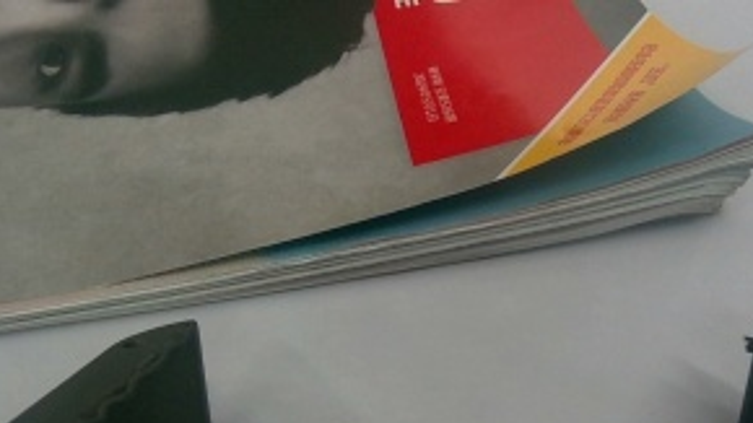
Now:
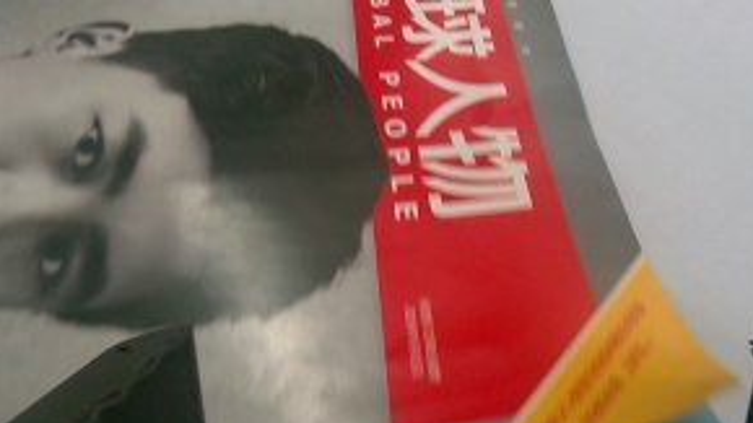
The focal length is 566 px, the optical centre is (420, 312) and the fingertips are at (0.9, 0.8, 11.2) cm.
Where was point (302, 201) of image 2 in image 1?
out of view
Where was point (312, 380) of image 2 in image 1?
[326, 137]
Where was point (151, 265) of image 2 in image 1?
[152, 62]
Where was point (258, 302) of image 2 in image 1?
[265, 83]
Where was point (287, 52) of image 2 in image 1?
out of view
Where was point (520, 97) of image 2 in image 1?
out of view
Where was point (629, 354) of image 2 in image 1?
[646, 74]
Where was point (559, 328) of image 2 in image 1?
[572, 75]
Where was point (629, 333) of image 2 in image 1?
[643, 63]
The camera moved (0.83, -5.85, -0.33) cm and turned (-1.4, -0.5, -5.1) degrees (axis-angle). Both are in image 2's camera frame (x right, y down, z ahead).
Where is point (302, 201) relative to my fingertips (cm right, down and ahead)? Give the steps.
In image 1: out of view, so can't triangulate
Estimated depth ~ 14.8 cm
Right of the camera = (x - centre x) * depth / focal length = (302 - 420) * 14.8 / 566 = -3.1 cm
Down from the camera = (y - centre y) * depth / focal length = (201 - 312) * 14.8 / 566 = -2.9 cm
From the fingertips = (right, down, depth) - fingertips = (-3.1, -2.9, 14.8) - (0.9, 0.8, 11.2) = (-4.0, -3.7, 3.6) cm
Would the fingertips close on that exact spot? no
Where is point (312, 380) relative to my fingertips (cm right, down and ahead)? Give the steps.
In image 1: (326, 137)
Lens distortion: small
Corrected for the turn = (326, 137) rotated by (1.4, 0.5, 5.1) degrees = (347, 114)
Disparity in y = 114 - 380 = -266 px
Pixels from centre = 114 - 312 = -198 px
Depth = (focal length * move down - pixels from centre * move ahead) / disparity = (566 * (-5.85) - (-198) * (-0.33)) / (-266) = (-3311.1 - 65.34) / (-266) = -3376.44 / (-266) = 12.7 cm
Right of the camera = (x - centre x) * depth / focal length = (312 - 420) * 12.7 / 566 = -2.4 cm
Down from the camera = (y - centre y) * depth / focal length = (380 - 312) * 12.7 / 566 = 1.5 cm
From the fingertips = (right, down, depth) - fingertips = (-2.4, 1.5, 12.7) - (0.9, 0.8, 11.2) = (-3.3, 0.7, 1.5) cm
Would the fingertips close on that exact spot? maybe
